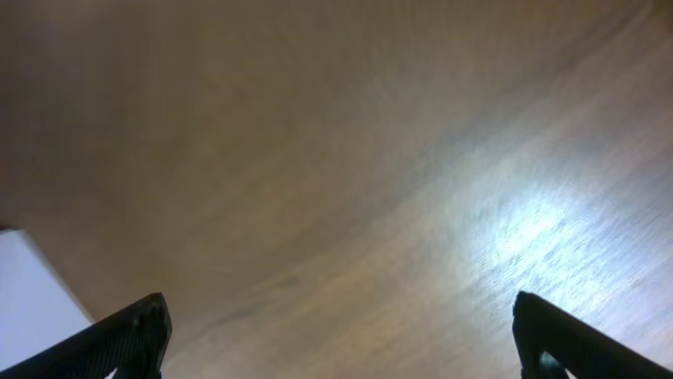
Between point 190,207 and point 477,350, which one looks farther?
point 477,350

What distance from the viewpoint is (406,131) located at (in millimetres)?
288

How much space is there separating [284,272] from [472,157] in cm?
19.2

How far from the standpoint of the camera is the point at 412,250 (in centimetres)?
30.4

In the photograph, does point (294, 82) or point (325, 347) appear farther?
point (325, 347)

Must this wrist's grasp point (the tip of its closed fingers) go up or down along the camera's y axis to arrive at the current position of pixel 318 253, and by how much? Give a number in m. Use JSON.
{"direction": "down", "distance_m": 0.023}

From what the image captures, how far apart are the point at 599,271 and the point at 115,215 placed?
0.44 m

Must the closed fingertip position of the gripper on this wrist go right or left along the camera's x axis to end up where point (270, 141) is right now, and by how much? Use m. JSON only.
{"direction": "left", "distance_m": 0.052}

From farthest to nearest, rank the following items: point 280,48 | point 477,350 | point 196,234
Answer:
point 477,350, point 196,234, point 280,48

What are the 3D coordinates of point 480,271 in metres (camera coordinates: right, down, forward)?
(0.133, 0.075, 0.308)

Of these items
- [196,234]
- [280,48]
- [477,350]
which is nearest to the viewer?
[280,48]

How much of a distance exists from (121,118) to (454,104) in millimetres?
279

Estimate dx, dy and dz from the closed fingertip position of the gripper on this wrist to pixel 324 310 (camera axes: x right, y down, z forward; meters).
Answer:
(-0.008, 0.076, 0.216)

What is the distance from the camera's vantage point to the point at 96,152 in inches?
11.26

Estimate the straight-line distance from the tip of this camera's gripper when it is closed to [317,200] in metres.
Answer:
0.20

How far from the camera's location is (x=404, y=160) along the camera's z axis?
29.1 centimetres

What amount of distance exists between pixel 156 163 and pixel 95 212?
0.07m

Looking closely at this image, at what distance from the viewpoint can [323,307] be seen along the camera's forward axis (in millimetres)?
310

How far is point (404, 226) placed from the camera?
30.0 centimetres

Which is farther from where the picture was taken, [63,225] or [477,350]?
[477,350]

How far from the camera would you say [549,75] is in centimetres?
28.3

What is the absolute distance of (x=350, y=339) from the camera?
0.32 metres

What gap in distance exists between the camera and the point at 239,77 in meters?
0.28

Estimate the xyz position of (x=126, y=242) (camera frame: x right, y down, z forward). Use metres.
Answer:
(-0.182, 0.048, 0.298)

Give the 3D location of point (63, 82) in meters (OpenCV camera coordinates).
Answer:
(-0.222, -0.087, 0.278)

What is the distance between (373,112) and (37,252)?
1.041 feet

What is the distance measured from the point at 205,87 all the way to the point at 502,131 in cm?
25.1
